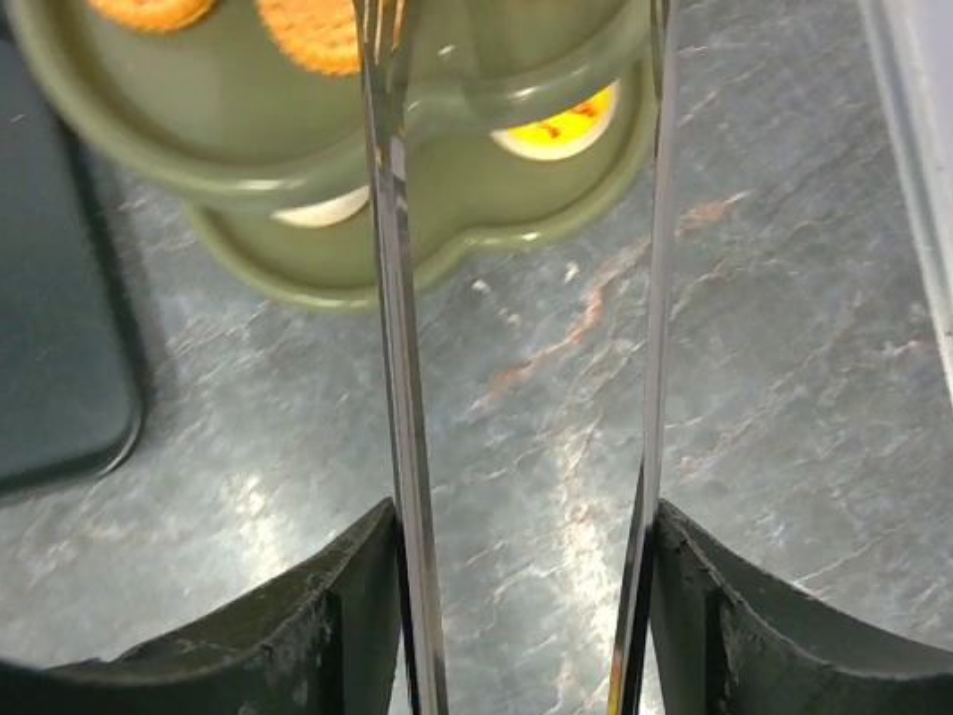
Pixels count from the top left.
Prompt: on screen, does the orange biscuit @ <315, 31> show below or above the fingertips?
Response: Above.

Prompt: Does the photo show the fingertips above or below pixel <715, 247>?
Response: Below.

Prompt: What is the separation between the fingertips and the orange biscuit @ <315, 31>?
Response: ~6.5 inches.

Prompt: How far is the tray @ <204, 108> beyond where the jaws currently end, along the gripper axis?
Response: ~5.4 inches.

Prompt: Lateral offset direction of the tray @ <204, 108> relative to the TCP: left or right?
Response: Left.

